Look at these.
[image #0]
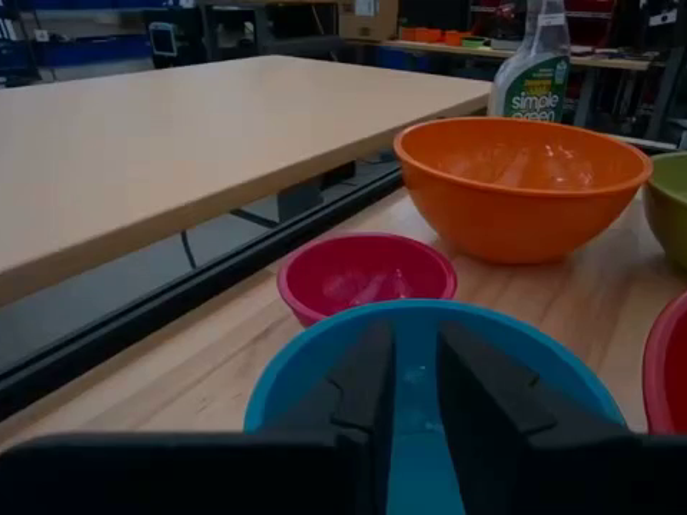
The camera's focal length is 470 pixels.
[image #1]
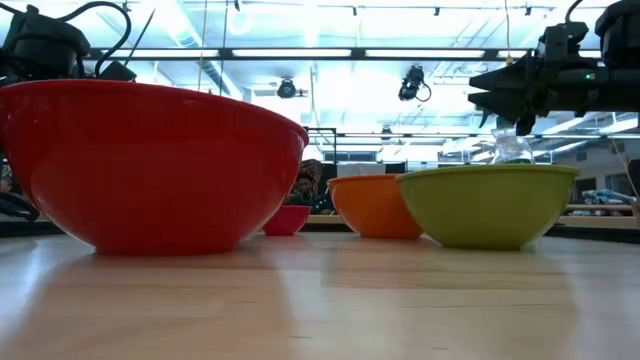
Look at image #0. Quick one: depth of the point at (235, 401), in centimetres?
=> 28cm
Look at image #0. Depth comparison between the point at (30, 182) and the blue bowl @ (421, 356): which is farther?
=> the point at (30, 182)
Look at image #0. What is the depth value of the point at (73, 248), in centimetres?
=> 38cm
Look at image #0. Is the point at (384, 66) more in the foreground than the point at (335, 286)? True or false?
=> false
